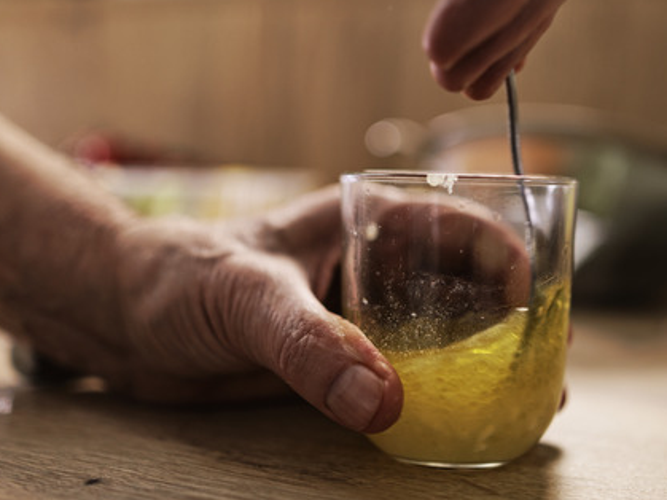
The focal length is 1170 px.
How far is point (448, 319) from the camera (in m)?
0.37
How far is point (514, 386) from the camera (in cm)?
37.2
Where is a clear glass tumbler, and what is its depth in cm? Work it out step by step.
Pixel: (462, 306)
Opposite edges: (443, 175), (487, 465)
Apparent size = √((487 − 443)² + (465 − 175)²) = 293 px
Real size ≈ 9.4 cm
Depth = focal length × real size / apparent size = 1170 × 9.4 / 293 = 37.5 cm
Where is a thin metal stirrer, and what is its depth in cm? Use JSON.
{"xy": [511, 134], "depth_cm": 39.4}
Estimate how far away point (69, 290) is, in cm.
46.5
